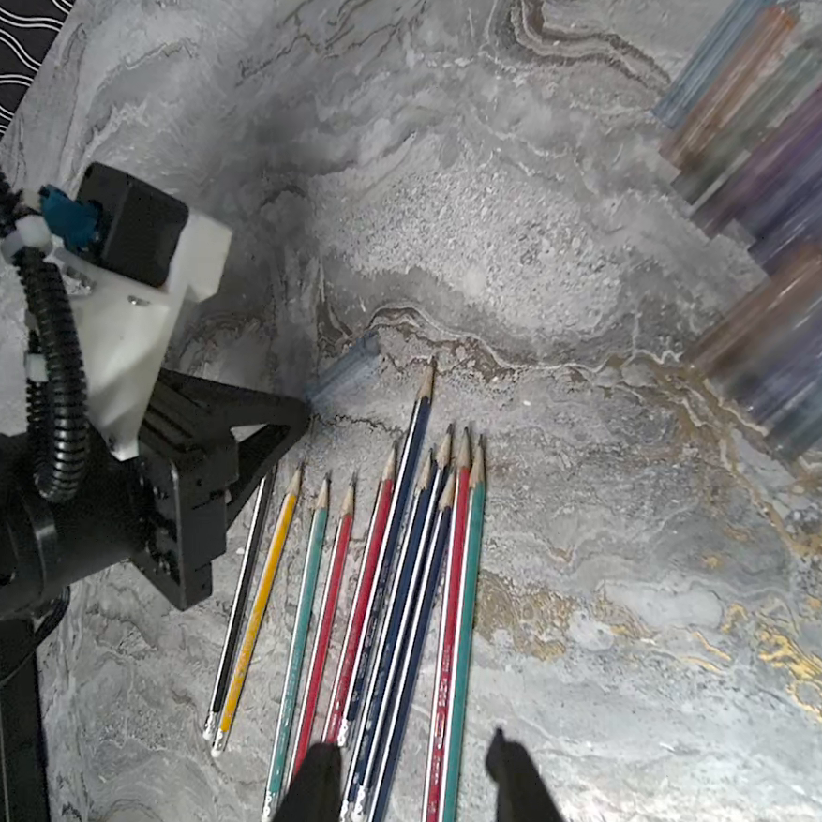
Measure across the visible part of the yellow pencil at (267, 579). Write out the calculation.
Physical size ≈ 17.9 cm
Edges: (216, 756), (300, 466)
Size in the image = √((300 - 216)² + (756 - 466)²) = 302 px
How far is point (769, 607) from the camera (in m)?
0.19
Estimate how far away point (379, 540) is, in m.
0.29
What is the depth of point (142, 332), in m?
0.24
